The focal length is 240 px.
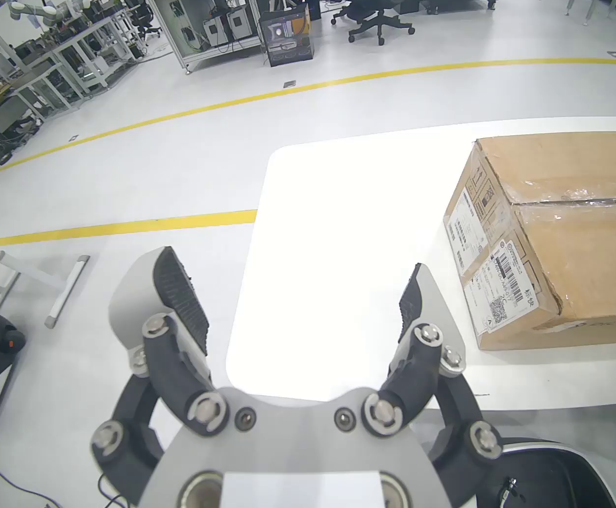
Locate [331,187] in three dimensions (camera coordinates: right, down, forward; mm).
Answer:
(52, -150, 531)

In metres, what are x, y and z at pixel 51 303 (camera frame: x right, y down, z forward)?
(-1.556, 0.300, 1.256)

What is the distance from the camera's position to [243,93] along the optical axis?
2.22 m

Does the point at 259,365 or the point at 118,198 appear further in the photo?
the point at 118,198

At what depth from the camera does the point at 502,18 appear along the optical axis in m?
2.31

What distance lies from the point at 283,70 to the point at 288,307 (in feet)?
9.18

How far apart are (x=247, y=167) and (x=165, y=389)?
1.72 m

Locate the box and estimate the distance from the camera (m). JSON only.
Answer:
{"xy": [542, 239], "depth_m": 0.221}

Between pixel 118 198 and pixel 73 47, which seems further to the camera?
pixel 73 47

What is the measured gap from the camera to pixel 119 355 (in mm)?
1036

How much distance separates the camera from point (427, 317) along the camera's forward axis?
9.4 centimetres

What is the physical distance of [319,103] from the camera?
1889 millimetres

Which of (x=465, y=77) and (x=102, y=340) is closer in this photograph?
(x=102, y=340)

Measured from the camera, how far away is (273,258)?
0.46 meters

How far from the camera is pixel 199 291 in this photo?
1151 mm

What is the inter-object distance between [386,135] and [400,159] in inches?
3.75

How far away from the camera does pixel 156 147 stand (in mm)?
1994

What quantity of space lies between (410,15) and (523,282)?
3908 mm
